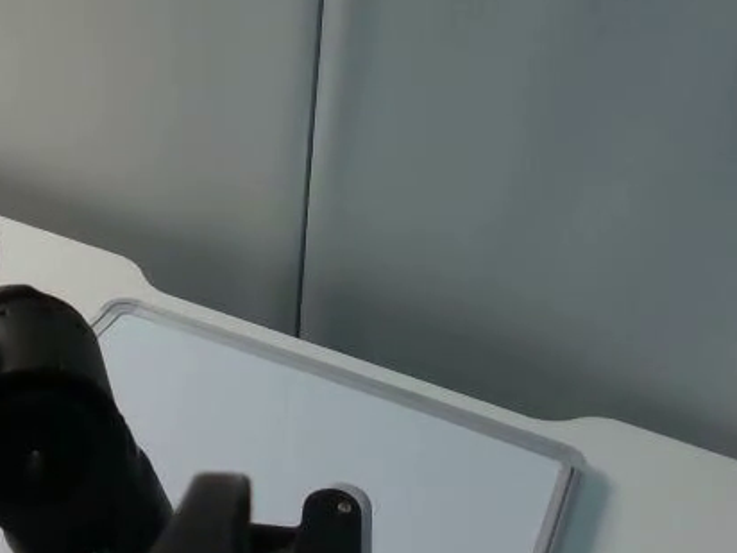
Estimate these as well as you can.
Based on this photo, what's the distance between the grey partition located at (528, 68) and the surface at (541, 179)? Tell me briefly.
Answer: About 0.084 m apart.
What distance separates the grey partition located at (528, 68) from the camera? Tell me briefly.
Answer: Somewhere near 0.745 m.
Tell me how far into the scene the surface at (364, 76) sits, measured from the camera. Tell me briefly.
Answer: It's roughly 0.799 m from the lens.
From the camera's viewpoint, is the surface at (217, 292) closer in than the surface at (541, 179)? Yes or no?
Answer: No.
